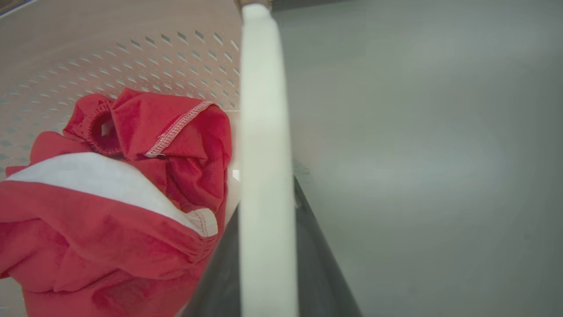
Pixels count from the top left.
Query: Need depth of pixel 507,26 from the camera.
a. 53 cm b. 14 cm c. 28 cm
Result: c
Query: From the camera, how far is pixel 517,41?
a. 43 cm b. 17 cm c. 27 cm
Result: c
Query: Checking: how far is pixel 512,38 from my camera right now?
a. 57 cm b. 27 cm
Result: b
Query: So how far is pixel 507,26 from pixel 512,38?
a. 4 cm b. 2 cm c. 7 cm d. 1 cm
Result: b
